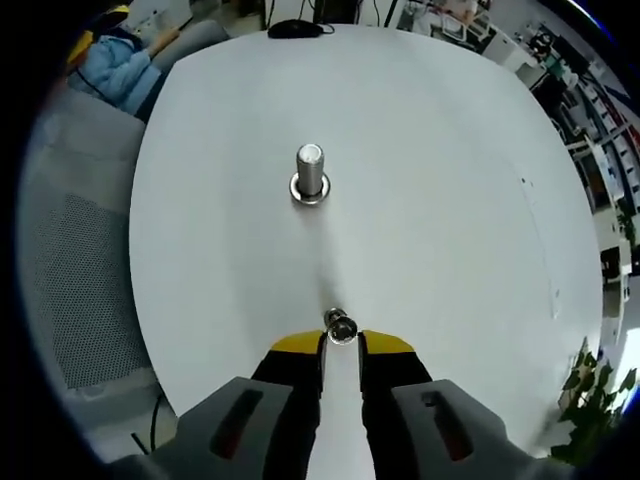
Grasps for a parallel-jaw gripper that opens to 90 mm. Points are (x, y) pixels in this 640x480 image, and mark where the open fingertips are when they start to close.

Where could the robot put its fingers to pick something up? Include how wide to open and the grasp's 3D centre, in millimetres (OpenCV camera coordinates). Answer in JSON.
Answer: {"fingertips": [[283, 173], [335, 180]], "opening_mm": 42, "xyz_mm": [-21, -49, 163]}

